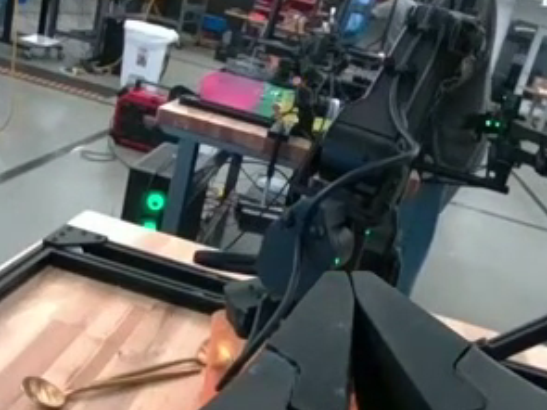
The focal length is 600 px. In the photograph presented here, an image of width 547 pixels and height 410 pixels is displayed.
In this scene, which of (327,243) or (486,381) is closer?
(486,381)

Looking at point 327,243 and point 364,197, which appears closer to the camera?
point 327,243

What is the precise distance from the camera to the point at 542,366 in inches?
30.46

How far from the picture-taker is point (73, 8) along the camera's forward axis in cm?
570.6

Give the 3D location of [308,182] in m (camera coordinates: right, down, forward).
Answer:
(0.031, -0.019, 0.520)

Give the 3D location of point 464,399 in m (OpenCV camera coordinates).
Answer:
(0.020, 0.020, 0.061)

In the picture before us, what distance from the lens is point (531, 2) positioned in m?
4.90

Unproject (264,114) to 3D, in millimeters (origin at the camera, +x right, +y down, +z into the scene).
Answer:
(-27, -289, 1910)

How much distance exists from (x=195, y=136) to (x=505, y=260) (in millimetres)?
2548

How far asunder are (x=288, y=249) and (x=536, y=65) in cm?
517.3

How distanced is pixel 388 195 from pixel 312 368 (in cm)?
44.5

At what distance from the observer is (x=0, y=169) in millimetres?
3326

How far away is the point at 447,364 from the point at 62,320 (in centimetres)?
64.1

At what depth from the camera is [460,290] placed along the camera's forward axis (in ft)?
10.16

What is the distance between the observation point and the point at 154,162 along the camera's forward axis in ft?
7.92

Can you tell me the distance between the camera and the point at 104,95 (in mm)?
5281

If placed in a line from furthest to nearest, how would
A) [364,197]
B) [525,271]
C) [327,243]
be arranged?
[525,271]
[364,197]
[327,243]

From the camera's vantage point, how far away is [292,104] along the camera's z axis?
81.73 inches

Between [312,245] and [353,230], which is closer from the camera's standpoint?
[312,245]

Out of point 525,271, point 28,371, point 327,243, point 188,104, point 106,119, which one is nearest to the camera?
point 327,243

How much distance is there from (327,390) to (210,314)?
685 mm

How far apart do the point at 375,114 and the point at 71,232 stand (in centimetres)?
46.0

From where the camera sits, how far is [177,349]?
651 millimetres
